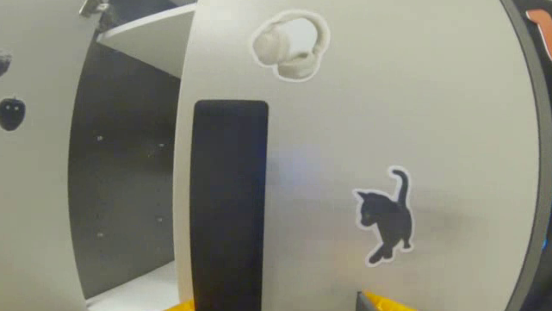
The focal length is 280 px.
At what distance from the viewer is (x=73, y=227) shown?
0.28 m

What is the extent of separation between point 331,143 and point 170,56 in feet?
1.24

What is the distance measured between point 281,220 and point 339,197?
0.04 m

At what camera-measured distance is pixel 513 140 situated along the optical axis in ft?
0.44

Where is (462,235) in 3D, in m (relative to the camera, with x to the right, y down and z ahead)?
(0.116, 0.053, 0.135)

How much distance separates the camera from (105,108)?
13.64 inches

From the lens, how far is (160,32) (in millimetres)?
316

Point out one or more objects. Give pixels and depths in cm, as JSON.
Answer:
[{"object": "handle", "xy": [229, 230], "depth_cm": 11.0}]

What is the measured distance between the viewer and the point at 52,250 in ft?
0.74

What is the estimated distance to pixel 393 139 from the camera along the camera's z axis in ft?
0.48

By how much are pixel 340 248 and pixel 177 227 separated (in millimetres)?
96

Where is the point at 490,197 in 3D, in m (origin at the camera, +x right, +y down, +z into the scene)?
(0.137, 0.026, 0.134)

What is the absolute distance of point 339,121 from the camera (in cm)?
15.2

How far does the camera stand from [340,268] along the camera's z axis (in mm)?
143

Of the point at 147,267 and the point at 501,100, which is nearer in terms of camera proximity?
the point at 501,100

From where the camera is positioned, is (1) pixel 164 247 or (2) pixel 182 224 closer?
(2) pixel 182 224

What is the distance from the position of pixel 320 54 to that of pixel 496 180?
14.5cm

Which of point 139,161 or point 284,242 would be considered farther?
point 139,161
